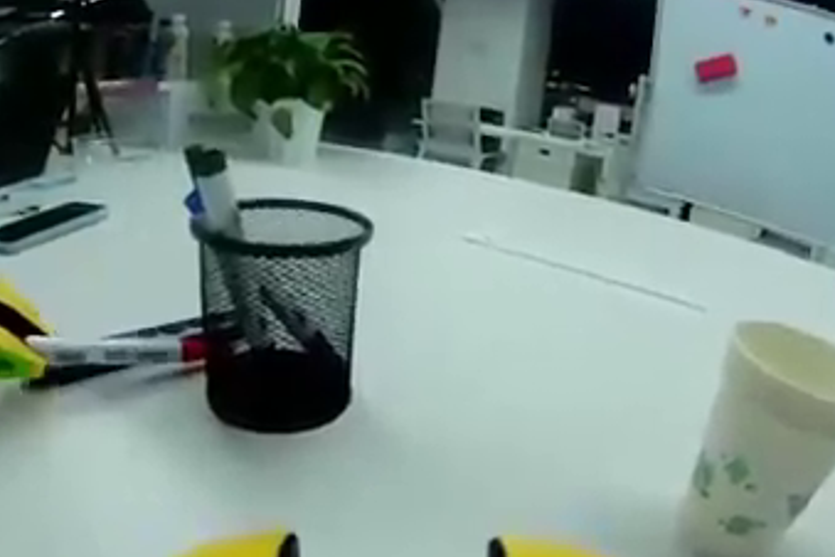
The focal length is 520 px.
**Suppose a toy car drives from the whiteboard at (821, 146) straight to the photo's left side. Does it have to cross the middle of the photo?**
Yes

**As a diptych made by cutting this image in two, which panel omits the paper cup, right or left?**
Left

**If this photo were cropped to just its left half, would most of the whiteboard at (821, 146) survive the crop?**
No

